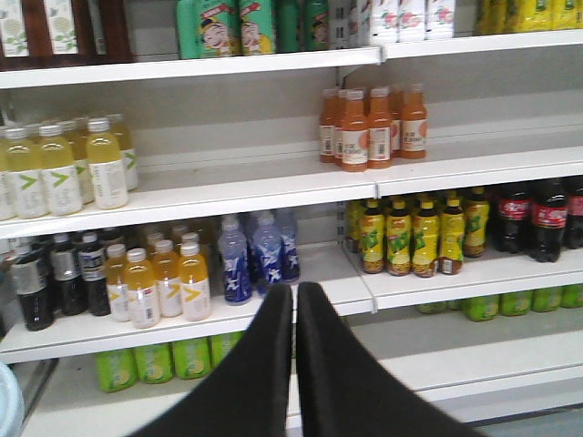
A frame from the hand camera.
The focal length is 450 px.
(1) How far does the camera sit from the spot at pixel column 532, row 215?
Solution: around 1.24 metres
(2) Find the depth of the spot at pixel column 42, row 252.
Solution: around 0.94 metres
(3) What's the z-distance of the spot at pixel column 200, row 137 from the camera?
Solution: around 1.13 metres
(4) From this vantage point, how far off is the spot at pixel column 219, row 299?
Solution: around 1.00 metres
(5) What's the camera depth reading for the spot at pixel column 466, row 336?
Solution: around 1.36 metres
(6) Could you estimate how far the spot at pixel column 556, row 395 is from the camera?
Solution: around 1.25 metres
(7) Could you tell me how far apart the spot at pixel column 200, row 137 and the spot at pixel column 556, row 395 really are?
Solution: around 1.19 metres
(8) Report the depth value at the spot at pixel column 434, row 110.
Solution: around 1.33 metres
